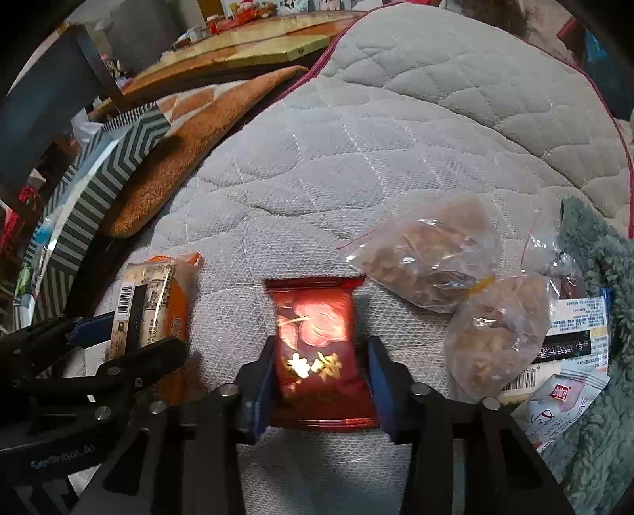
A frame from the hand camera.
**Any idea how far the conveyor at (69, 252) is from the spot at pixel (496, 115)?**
I can't spot any conveyor.

**Is the quilted mattress at (396, 139) less than 30 cm out from the lens? Return a boolean.**
true

**How distant is the red snack packet at (317, 341) from the spot at pixel (444, 382)?**
Around 7.5 cm, point to point.

